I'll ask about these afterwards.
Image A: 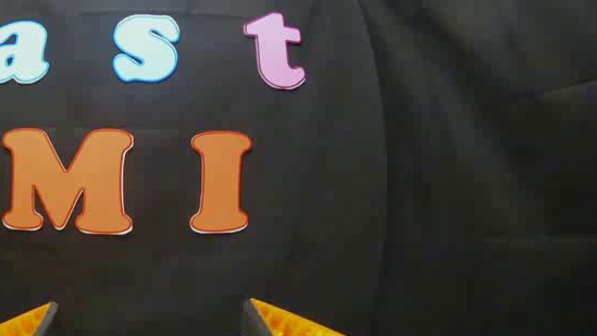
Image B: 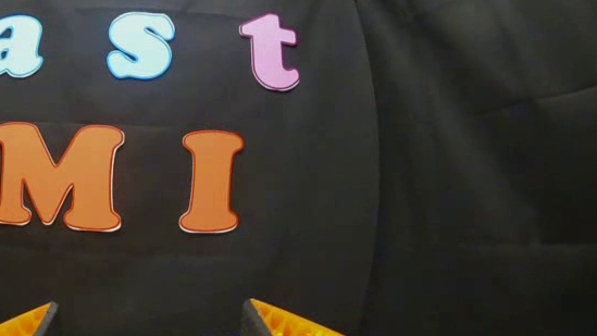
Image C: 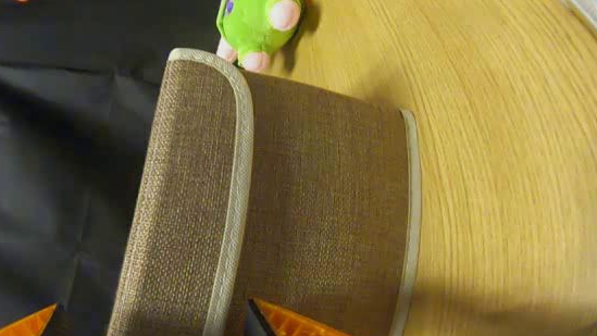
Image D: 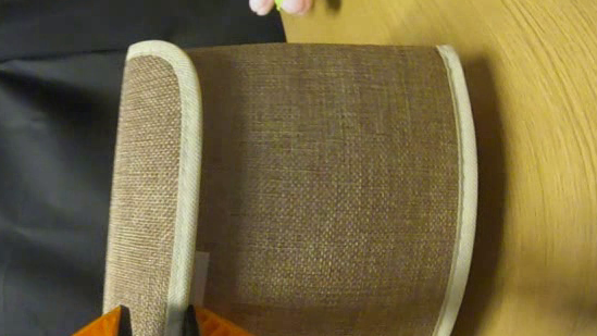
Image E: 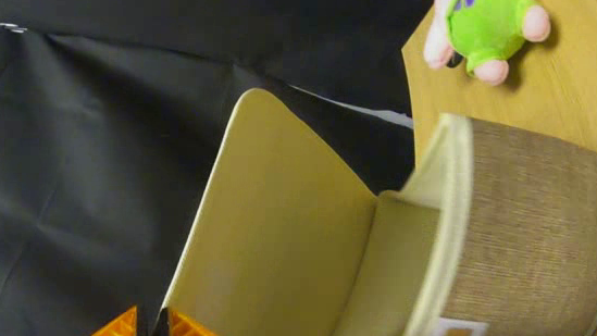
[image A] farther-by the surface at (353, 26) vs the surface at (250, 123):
20.6 centimetres.
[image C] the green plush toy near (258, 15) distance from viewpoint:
39.8 centimetres.
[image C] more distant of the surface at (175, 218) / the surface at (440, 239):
The surface at (440, 239).
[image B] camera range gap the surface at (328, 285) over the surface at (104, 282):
26.9 centimetres.
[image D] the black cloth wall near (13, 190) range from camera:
75.5 centimetres.
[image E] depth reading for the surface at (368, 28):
74.6 centimetres.
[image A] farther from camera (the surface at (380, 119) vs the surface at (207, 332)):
The surface at (380, 119).
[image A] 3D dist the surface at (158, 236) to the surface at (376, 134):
73.3 centimetres.
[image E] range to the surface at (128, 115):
82.1 centimetres.
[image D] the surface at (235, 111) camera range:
14.7 centimetres.
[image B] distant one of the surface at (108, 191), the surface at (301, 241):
The surface at (301, 241).
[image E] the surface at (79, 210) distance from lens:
69.7 centimetres.
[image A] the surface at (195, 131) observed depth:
87.9 centimetres.
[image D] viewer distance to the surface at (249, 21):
84.5 centimetres.
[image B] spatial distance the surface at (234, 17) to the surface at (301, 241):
75.6 centimetres.
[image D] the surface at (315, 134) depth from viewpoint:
15.3 centimetres.
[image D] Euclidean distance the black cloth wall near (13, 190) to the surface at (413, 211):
102.4 centimetres.
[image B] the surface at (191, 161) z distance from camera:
86.7 centimetres.
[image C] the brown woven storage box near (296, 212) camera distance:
18.1 centimetres.
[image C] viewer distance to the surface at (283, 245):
17.3 centimetres.
